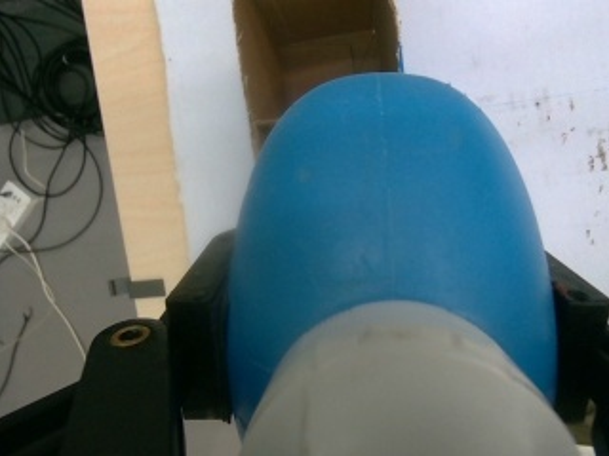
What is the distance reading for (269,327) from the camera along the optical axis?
7.1 centimetres

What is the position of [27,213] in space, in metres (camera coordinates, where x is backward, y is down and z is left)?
(-1.250, -0.042, 0.809)

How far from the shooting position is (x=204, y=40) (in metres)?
0.43

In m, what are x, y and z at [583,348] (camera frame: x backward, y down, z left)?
(-0.073, 0.022, -0.051)

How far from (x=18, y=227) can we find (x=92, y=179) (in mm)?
284

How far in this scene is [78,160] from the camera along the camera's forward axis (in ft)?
3.94

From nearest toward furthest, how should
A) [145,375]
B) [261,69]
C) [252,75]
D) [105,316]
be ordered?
[145,375]
[252,75]
[261,69]
[105,316]

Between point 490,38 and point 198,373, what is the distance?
0.42 meters

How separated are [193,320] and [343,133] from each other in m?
0.04

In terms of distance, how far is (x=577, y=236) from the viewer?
39.4cm

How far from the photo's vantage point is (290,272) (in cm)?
7.1

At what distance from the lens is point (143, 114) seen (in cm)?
46.5

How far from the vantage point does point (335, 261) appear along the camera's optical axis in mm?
69

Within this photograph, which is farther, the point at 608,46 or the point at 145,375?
the point at 608,46

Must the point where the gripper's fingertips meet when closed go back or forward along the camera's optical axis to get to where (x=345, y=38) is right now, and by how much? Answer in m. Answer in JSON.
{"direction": "forward", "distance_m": 0.287}

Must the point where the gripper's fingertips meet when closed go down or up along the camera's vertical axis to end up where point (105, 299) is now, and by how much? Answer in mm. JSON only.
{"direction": "down", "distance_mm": 203}

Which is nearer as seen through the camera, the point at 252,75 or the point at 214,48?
the point at 252,75

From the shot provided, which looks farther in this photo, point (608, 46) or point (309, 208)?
point (608, 46)

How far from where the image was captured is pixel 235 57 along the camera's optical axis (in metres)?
0.43

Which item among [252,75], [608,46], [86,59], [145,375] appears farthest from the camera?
[86,59]

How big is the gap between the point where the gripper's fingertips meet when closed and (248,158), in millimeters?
344

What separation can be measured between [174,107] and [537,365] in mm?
443

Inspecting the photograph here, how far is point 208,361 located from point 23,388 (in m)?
1.60

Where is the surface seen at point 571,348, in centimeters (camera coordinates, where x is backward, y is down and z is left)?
(-7.3, 2.2, -5.0)

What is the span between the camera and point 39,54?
1131 millimetres

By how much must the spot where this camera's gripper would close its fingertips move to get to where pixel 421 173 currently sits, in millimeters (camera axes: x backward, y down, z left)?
(40, -17, -5)
